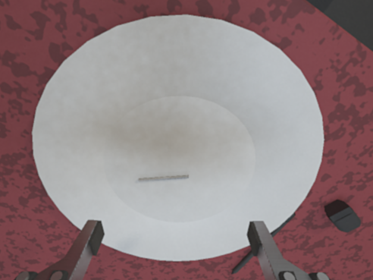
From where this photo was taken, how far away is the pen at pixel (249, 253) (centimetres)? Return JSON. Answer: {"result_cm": 26.5}
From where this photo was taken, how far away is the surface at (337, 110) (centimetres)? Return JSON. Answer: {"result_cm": 18.0}
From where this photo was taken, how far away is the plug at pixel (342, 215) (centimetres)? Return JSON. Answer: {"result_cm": 22.0}
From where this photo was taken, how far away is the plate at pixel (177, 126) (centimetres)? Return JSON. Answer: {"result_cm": 17.6}
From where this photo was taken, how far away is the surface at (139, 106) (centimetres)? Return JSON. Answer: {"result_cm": 16.7}
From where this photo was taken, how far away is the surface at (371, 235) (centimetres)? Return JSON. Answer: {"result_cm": 26.2}
